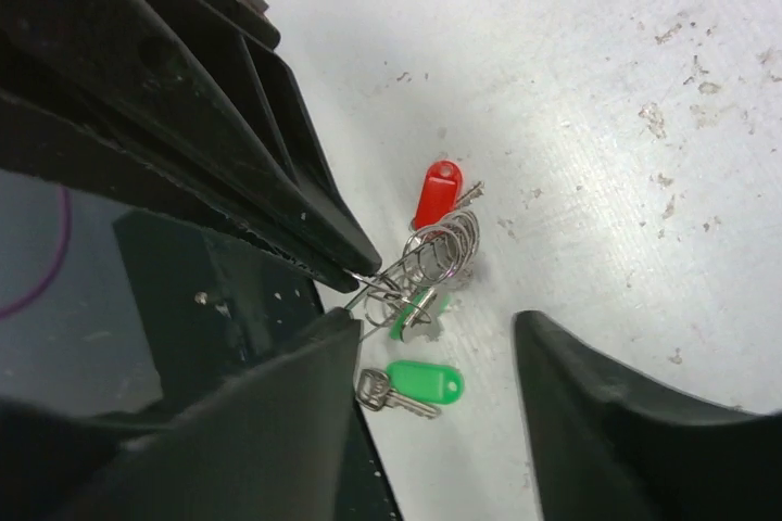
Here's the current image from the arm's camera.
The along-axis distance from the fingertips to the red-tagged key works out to 125 mm.
